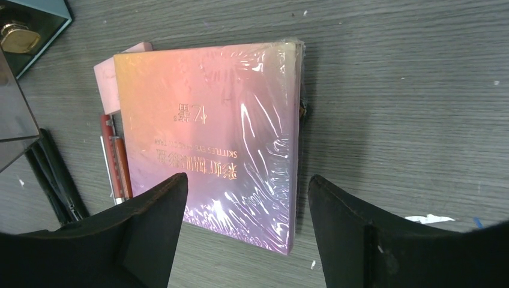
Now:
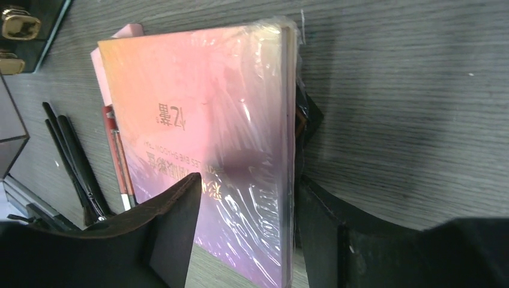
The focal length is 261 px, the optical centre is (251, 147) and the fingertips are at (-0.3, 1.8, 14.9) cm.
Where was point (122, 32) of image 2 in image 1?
[134, 48]
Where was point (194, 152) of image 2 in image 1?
[213, 141]
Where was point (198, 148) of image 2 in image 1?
[217, 138]
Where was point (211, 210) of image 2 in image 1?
[224, 190]
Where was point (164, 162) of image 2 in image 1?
[176, 156]
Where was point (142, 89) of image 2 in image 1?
[164, 93]
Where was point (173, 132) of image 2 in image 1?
[192, 127]
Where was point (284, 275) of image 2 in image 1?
[291, 234]
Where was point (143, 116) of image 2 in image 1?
[158, 117]
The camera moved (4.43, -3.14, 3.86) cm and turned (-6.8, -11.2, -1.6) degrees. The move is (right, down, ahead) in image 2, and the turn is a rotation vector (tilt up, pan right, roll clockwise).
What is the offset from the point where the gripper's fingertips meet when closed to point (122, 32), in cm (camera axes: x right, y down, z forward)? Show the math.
Same point in image 1: (134, 48)
Lens distortion: small
With the camera's turn undone = (134, 48) rotated by (6.8, 11.2, 1.6) degrees = (190, 16)
Disparity in x = 190 − 122 = 68 px
Pixels from centre = 190 − 251 = -61 px
Depth = (focal length × move right − pixels from centre × move ahead) / disparity = (261 × 4.43 − (-61) × 3.86) / 68 = (1156.23 − (-235.46)) / 68 = 1391.69 / 68 = 20.5 cm
Right of the camera ≈ -10.2 cm
Down from the camera ≈ -9.2 cm
Offset = (right, down, depth) − fingertips = (-10.2, -9.2, 20.5) − (-0.3, 1.8, 14.9) = (-9.9, -11.0, 5.6) cm
Is that point where the fingertips would close? no
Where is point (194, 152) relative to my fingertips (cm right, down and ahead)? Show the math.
Same point in image 1: (213, 141)
Lens distortion: small
With the camera's turn undone = (213, 141) rotated by (6.8, 11.2, 1.6) degrees = (265, 110)
Disparity in x = 265 − 194 = 71 px
Pixels from centre = 265 − 251 = 14 px
Depth = (focal length × move right − pixels from centre × move ahead) / disparity = (261 × 4.43 − 14 × 3.86) / 71 = (1156.23 − 54.04) / 71 = 1102.19 / 71 = 15.5 cm
Right of the camera = (x − centre x) × depth / focal length = (194 − 251) × 15.5 / 261 = -3.4 cm
Down from the camera = (y − centre y) × depth / focal length = (152 − 147) × 15.5 / 261 = 0.3 cm
Offset = (right, down, depth) − fingertips = (-3.4, 0.3, 15.5) − (-0.3, 1.8, 14.9) = (-3.1, -1.5, 0.6) cm
Is that point where the fingertips would close? no
